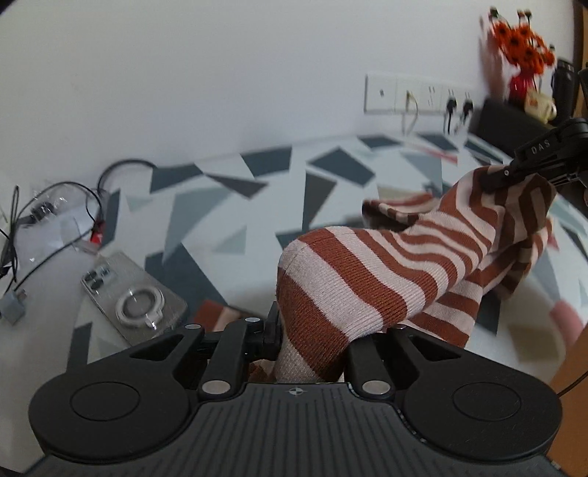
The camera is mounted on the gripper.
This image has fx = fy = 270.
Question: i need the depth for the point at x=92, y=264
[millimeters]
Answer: Approximately 298 mm

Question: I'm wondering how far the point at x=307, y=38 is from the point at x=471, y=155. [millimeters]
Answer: Approximately 463 mm

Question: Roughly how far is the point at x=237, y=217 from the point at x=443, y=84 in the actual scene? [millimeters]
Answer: Approximately 641 mm

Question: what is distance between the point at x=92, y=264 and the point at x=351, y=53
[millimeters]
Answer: Approximately 596 mm

